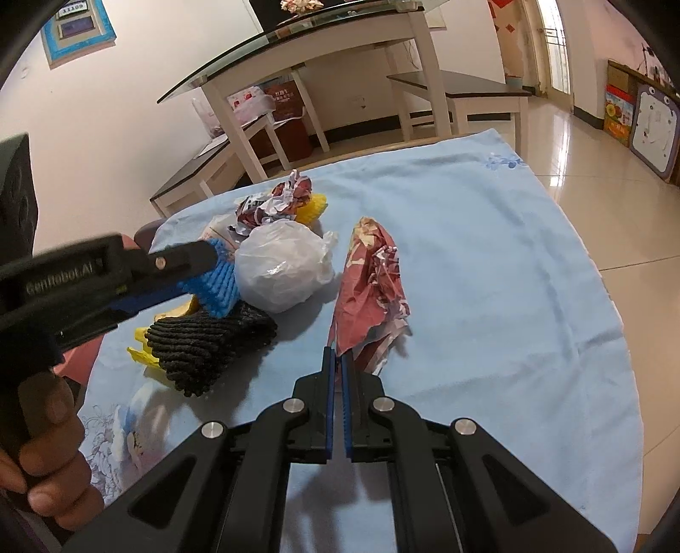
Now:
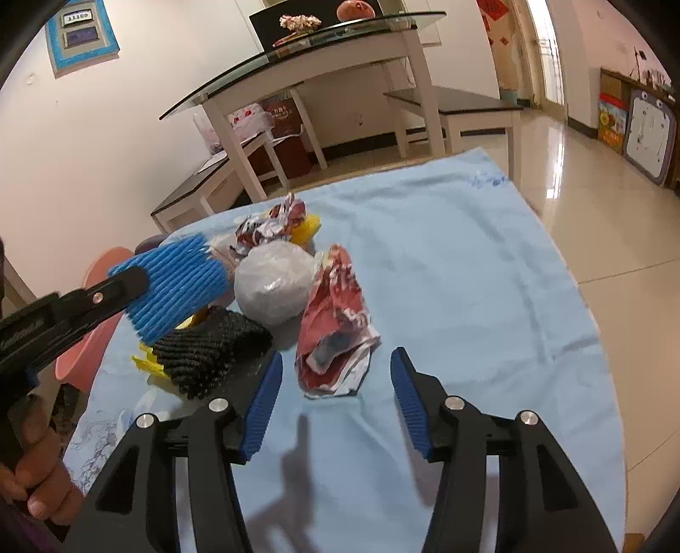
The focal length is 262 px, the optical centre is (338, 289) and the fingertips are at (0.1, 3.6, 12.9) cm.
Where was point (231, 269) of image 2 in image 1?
[231, 252]
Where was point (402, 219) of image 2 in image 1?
[413, 199]
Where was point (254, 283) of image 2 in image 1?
[256, 267]
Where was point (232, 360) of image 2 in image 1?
[232, 353]
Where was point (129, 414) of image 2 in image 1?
[126, 409]
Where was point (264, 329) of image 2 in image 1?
[269, 317]
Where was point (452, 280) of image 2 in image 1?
[470, 266]
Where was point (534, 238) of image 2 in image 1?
[554, 224]
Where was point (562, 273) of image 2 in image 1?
[584, 262]
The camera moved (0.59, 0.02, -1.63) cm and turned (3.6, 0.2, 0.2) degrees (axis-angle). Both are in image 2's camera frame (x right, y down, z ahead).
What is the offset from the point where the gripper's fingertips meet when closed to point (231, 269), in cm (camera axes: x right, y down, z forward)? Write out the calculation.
Same point in image 1: (231, 252)
Lens distortion: small
Without the rotation = (231, 252) rotated by (-3.6, -0.2, -0.2) degrees = (231, 269)
Parallax in x = 231 - 231 = 0 px, too small to triangulate
Depth by eye ~ 23.0 cm
Right of the camera ~ -10.0 cm
Down from the camera ~ -1.8 cm
Offset = (right, down, depth) - fingertips = (-10.0, -1.8, 23.0) - (0.1, 3.6, 12.9) = (-10.1, -5.4, 10.1) cm
If I closed now, would that point be between the fingertips? no
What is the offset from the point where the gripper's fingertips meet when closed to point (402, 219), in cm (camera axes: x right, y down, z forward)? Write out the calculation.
Same point in image 1: (413, 199)
Lens distortion: small
Without the rotation = (413, 199) rotated by (-3.6, -0.2, -0.2) degrees = (410, 217)
Parallax in x = 410 - 402 = 8 px, too small to triangulate
Depth by eye ~ 23.4 cm
Right of the camera ~ 6.0 cm
Down from the camera ~ -6.5 cm
Offset = (right, down, depth) - fingertips = (6.0, -6.5, 23.4) - (0.1, 3.6, 12.9) = (5.9, -10.1, 10.5) cm
If I closed now, would that point be between the fingertips? no
